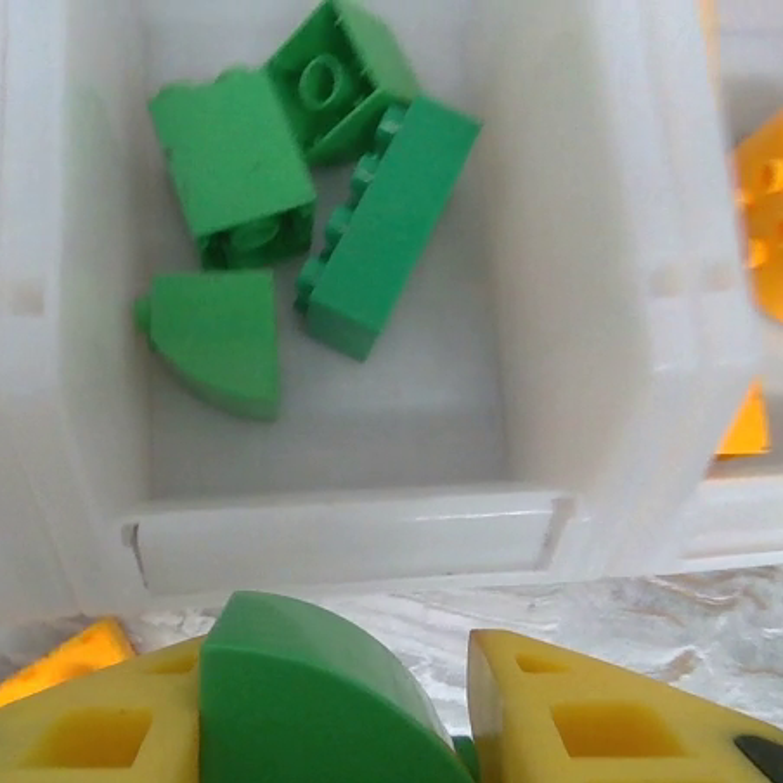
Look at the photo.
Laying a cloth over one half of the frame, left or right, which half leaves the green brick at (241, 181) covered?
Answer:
left
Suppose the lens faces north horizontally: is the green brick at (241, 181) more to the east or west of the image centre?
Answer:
west
